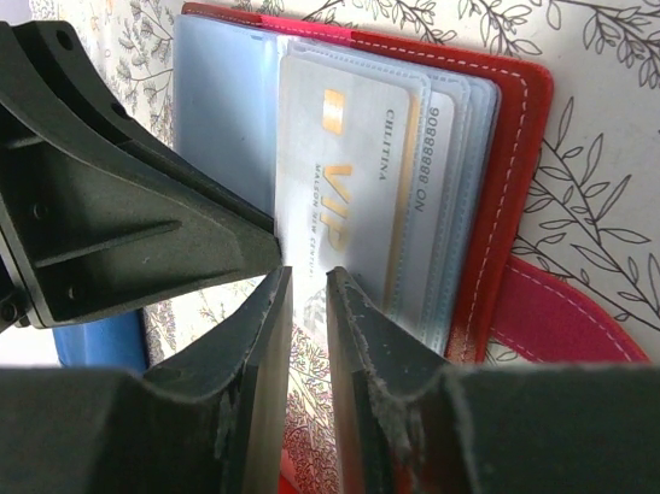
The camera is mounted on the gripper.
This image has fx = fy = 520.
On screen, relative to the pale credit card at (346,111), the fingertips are lower.
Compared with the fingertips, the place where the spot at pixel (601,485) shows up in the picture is lower.
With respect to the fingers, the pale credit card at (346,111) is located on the right.
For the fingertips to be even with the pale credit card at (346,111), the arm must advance 2.8 cm.
